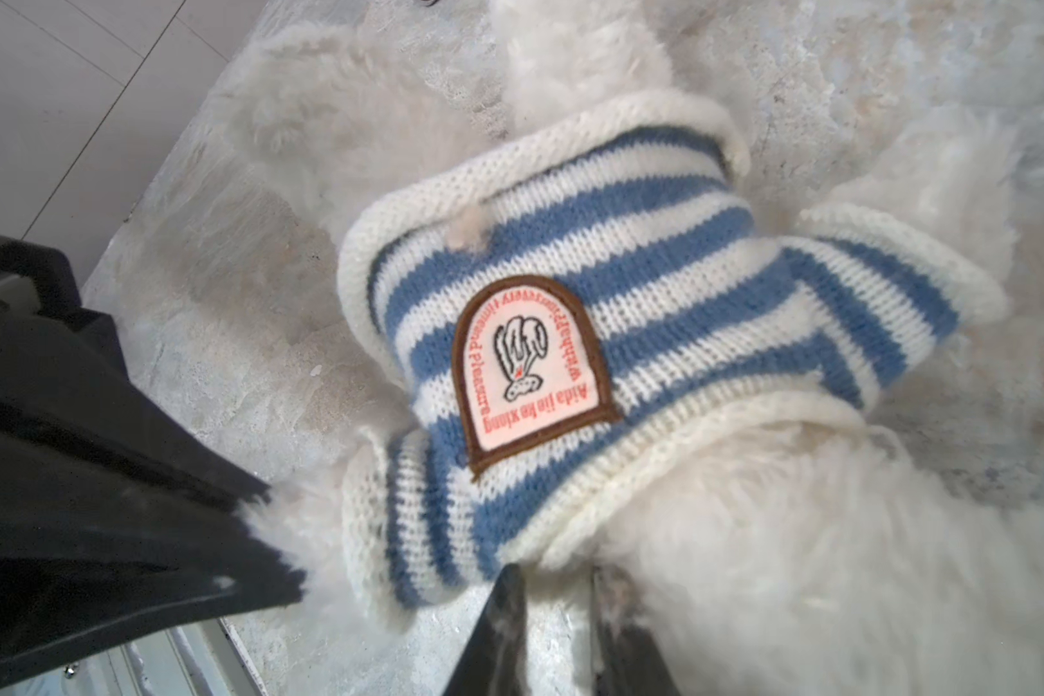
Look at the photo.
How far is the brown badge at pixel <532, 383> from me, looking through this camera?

Approx. 8.7 centimeters.

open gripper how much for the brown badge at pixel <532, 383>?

Approx. 3.2 centimeters.

